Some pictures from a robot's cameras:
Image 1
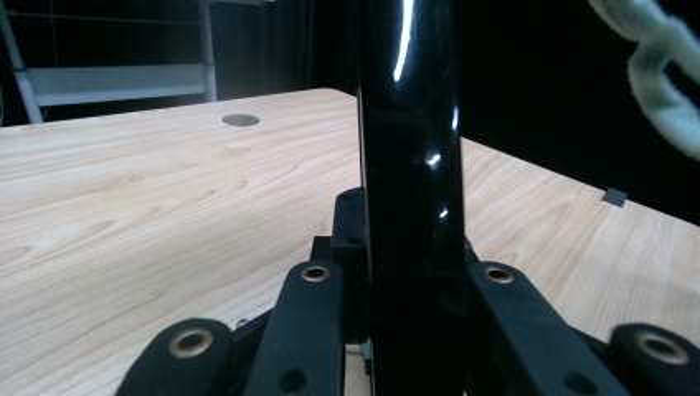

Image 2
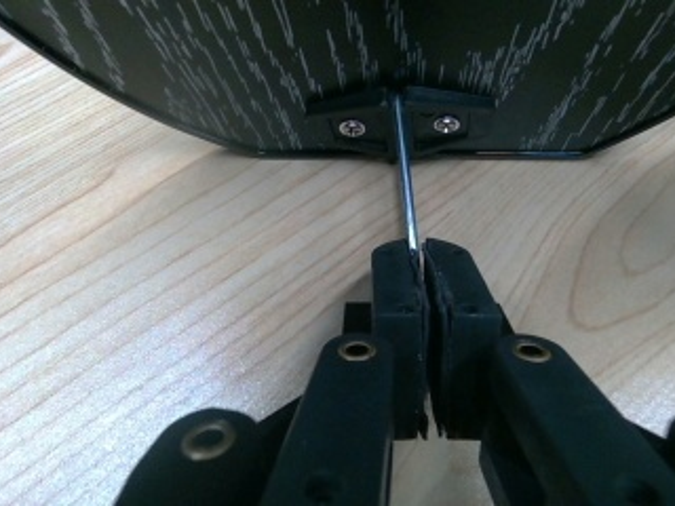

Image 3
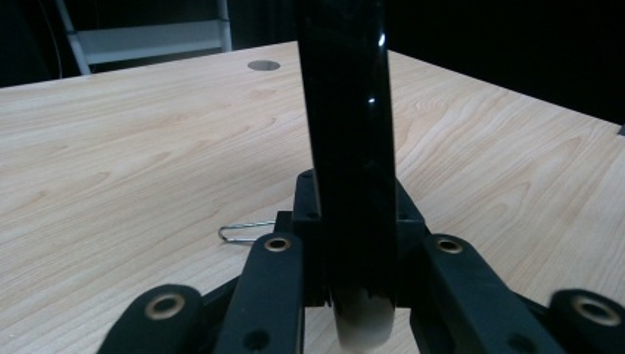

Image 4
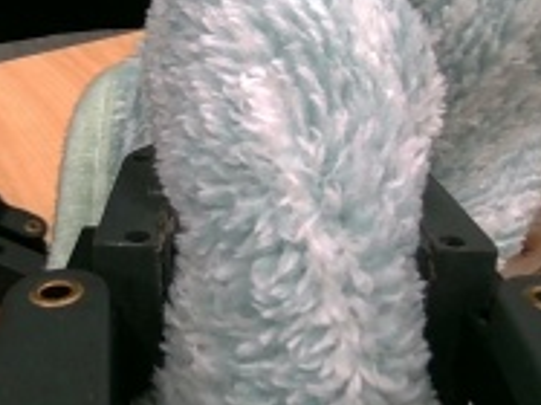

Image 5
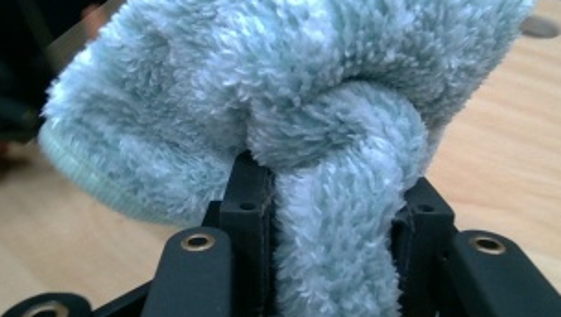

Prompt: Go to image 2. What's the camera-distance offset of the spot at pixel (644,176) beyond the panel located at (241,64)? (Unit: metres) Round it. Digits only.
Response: 0.04

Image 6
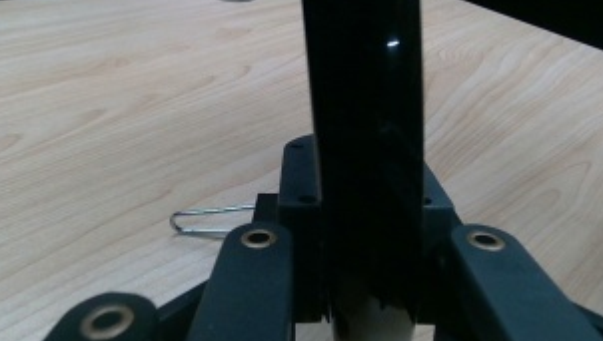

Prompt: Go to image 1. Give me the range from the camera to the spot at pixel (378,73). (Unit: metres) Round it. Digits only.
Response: 0.07

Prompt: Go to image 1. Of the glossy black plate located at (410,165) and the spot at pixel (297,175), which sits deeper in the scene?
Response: spot at pixel (297,175)

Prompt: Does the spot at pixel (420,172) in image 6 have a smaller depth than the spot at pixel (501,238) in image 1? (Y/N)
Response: Y

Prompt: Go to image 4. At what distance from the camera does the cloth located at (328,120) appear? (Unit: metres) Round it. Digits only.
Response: 0.08

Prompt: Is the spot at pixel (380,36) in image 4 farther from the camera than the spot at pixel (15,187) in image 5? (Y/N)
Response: N

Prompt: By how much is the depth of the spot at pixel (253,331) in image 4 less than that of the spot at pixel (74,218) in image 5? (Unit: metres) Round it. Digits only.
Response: 0.14

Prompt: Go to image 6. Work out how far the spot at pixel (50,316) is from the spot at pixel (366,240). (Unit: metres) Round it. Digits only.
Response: 0.16

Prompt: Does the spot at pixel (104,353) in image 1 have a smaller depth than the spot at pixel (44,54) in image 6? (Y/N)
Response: Y

